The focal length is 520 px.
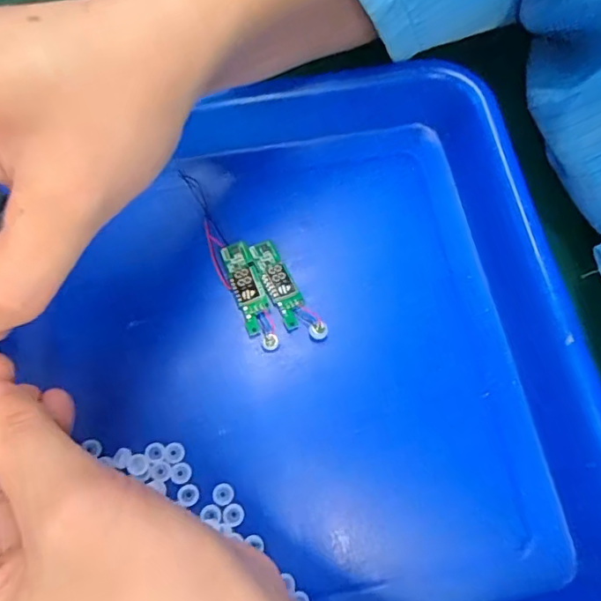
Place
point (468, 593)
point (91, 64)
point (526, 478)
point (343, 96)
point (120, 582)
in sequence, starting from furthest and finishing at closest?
point (343, 96), point (526, 478), point (468, 593), point (91, 64), point (120, 582)

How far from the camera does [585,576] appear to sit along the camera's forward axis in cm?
19.4

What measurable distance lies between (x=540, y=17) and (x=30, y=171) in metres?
0.221

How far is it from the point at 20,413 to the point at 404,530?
159 mm

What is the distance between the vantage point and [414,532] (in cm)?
21.8

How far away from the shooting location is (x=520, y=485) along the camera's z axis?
222mm

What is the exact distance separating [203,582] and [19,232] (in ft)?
0.303

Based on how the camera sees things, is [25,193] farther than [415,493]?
No

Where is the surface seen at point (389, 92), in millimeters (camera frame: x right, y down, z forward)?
(43, -100, 251)

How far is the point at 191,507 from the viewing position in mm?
201

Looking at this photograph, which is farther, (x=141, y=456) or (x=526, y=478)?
(x=526, y=478)

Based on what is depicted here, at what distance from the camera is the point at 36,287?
130 mm

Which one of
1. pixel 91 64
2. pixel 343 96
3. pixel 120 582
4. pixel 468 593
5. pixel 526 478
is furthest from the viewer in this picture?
pixel 343 96

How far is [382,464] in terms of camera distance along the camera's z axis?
0.774 feet

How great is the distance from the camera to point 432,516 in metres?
0.222

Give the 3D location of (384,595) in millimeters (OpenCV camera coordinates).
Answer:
(32, 112, 201)

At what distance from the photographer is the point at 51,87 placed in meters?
0.122

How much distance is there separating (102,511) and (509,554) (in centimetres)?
16.4

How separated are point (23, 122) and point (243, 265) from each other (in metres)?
0.120

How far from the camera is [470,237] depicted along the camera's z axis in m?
0.259

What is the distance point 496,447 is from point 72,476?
0.182 m

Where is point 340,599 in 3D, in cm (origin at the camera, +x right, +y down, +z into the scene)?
(1.5, 11.2, 19.8)

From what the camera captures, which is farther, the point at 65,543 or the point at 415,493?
the point at 415,493
